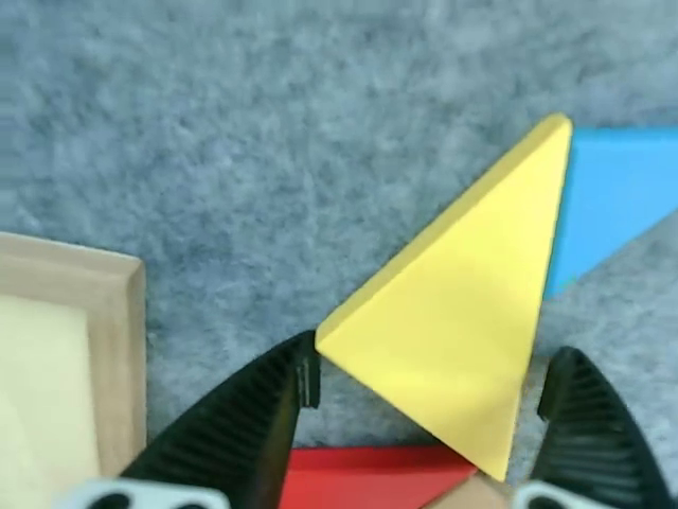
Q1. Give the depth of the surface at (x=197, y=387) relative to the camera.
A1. 126 millimeters

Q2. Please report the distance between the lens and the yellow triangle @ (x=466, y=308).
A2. 104 millimeters

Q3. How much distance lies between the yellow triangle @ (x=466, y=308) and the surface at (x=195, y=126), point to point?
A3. 68 millimeters

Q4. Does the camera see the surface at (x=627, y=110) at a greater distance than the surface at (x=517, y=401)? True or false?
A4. False

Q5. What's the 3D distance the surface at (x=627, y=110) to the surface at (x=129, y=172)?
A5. 99 millimeters

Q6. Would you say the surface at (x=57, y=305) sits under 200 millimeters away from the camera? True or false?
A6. True

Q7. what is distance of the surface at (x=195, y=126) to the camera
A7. 94 millimeters

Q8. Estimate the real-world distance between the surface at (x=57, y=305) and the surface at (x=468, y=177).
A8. 95 millimeters

